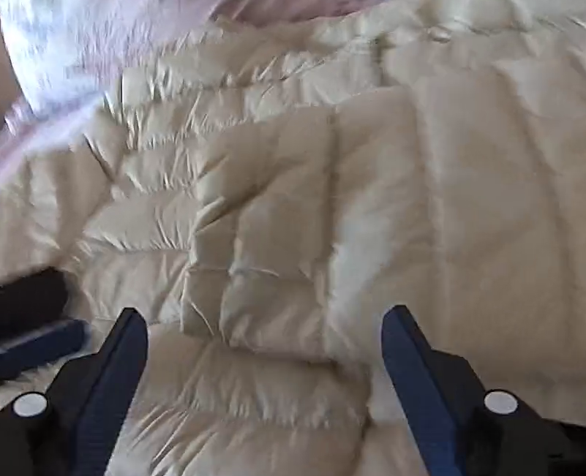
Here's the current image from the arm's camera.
[request] whats closer to the camera the surface at (391, 404) or the surface at (256, 303)
[reply] surface at (391, 404)
[request] What is the depth value of the surface at (128, 108), in cm? Leave out the unit.
[reply] 33.2
[request] Find the distance between the surface at (579, 42) and the camera. [cm] Leave out the unit.
[reply] 19.2
[request] From where this photo was taken, how far away is the surface at (94, 379), in cm? Leave out the unit.
[reply] 8.1
[request] Estimate the distance from the camera to the surface at (251, 362). [cm] Leave out the unit.
[reply] 18.2
[request] The surface at (352, 289) is how far from the camera, in cm? Leave out the unit.
[reply] 16.5
[request] If you stretched a string from the surface at (256, 303) straight to the surface at (352, 289), how long would it be, in cm? Leave out the unit.
[reply] 4.0
